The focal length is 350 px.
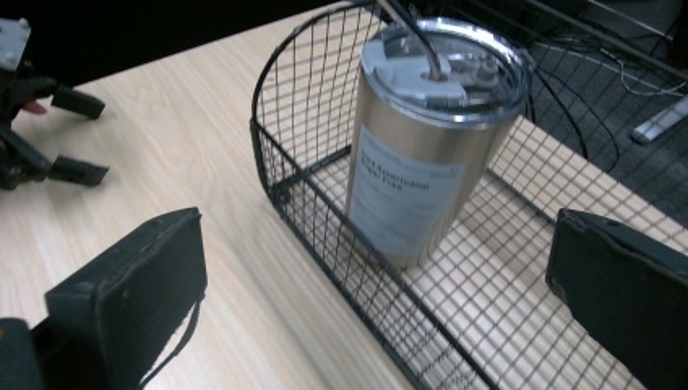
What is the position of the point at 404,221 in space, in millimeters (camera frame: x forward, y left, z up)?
(230, -40, -18)

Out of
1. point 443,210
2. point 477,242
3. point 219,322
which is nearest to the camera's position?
point 443,210

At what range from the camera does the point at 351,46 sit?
49.9 cm

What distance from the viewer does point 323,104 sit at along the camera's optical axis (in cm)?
41.8

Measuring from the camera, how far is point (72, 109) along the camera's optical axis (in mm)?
363

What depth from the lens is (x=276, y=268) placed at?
0.29 m

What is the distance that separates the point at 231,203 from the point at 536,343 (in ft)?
0.92

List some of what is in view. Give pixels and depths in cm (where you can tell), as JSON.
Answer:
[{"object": "tumbler", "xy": [425, 138], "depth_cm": 16.9}, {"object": "basket", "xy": [325, 212]}]

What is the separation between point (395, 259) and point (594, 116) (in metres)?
1.51

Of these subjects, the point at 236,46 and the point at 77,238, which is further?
the point at 236,46

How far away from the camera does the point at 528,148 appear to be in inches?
15.82

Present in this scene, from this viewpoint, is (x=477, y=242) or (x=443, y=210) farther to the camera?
(x=477, y=242)

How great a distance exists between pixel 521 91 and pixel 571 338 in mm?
214

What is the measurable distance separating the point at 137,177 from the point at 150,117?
8.5 centimetres

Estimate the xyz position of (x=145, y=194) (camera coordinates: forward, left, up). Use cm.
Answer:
(33.0, 18.7, 0.0)

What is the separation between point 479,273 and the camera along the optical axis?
303 millimetres

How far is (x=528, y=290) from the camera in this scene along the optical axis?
0.973 ft

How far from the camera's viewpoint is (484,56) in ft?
0.65
